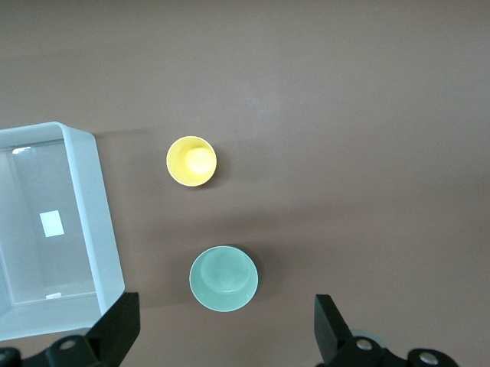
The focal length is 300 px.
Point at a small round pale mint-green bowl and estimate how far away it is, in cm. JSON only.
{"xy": [223, 277], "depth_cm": 56.0}
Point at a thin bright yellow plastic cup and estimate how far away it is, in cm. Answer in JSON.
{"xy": [191, 156], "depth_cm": 53.0}
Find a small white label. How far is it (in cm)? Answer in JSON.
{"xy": [50, 218], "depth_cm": 54.6}
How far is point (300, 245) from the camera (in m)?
0.556
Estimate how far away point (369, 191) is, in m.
0.540
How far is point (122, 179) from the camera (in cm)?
53.9
